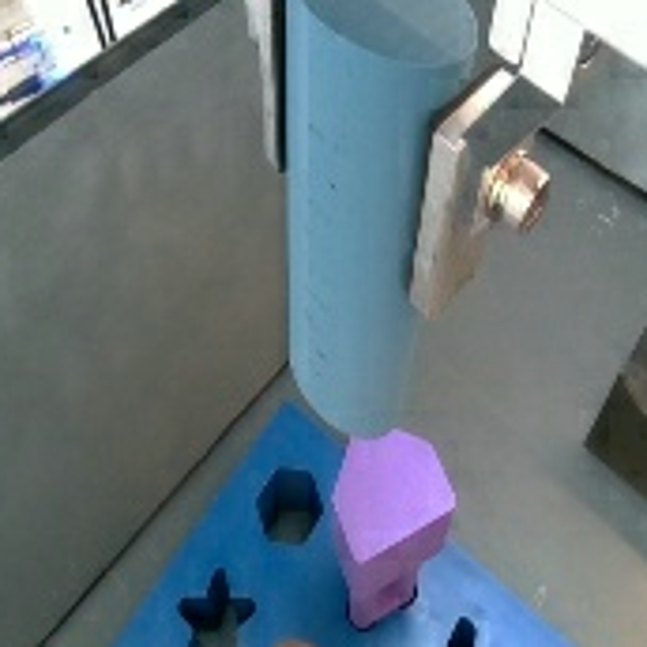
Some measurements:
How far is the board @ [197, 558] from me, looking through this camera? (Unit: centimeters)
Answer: 36.7 cm.
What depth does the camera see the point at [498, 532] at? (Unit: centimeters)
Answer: 42.2 cm.
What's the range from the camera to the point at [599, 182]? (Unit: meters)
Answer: 0.588 m.
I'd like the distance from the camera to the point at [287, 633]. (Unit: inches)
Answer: 13.6 in.
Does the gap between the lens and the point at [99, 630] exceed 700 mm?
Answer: No.
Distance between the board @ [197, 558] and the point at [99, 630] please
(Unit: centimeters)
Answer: 9.0 cm.
